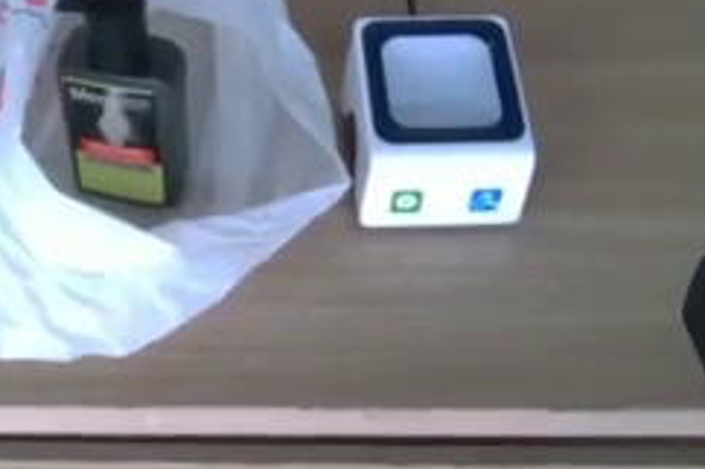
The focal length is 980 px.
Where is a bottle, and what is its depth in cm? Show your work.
Pixel: (120, 62)
Edge pixels: (63, 95), (182, 91)
Size in pixels = sqrt((182 - 63)**2 + (95 - 91)**2) = 119 px
True size ~ 6.3 cm
Distance from the camera = focal length * true size / size in pixels = 980 * 6.3 / 119 = 51.9 cm
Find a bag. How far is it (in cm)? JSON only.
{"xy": [77, 278], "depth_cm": 44.5}
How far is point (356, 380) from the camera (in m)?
0.506
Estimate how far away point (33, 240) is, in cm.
43.5
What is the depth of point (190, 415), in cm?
50.0
